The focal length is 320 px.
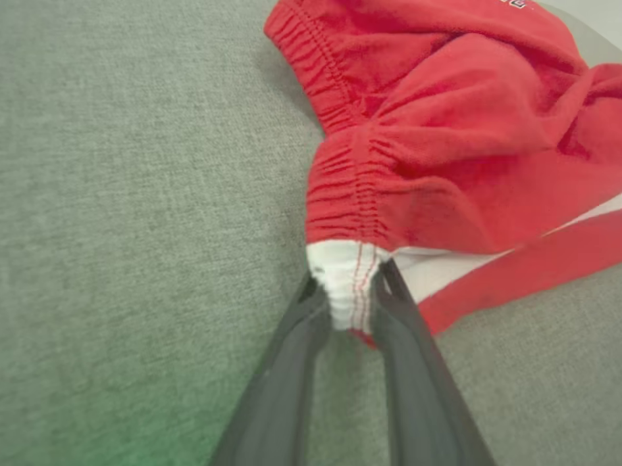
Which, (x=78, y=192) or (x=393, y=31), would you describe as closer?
(x=78, y=192)

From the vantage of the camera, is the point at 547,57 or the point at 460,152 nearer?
the point at 460,152

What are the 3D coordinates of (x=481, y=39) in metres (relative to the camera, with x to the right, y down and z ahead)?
(0.083, -0.095, 0.148)

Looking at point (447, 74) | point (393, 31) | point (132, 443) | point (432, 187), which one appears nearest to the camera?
point (132, 443)

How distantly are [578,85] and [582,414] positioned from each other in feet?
0.566

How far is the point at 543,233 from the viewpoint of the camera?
0.135m

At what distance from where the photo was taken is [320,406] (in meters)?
0.092

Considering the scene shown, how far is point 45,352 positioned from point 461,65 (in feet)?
0.554

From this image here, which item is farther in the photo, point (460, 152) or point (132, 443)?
point (460, 152)

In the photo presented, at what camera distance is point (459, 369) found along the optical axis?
10.5 centimetres

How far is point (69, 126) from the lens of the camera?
12.2 centimetres

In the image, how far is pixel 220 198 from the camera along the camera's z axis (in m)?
0.119

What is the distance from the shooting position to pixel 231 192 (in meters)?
0.121

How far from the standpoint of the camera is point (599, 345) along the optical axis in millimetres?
124

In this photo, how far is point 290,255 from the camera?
0.371ft

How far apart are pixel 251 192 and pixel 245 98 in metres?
0.052

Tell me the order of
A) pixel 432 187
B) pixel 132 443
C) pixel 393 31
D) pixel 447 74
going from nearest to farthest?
pixel 132 443 < pixel 432 187 < pixel 447 74 < pixel 393 31

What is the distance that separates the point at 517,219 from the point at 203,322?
0.129m

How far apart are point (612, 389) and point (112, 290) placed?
194mm

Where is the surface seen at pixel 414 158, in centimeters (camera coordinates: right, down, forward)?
(3.6, -2.6, 10.7)

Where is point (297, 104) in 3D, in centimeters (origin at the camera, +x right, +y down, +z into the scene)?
(-0.6, -6.1, 15.4)

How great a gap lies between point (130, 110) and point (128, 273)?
0.069 metres

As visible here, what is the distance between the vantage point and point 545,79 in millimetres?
169
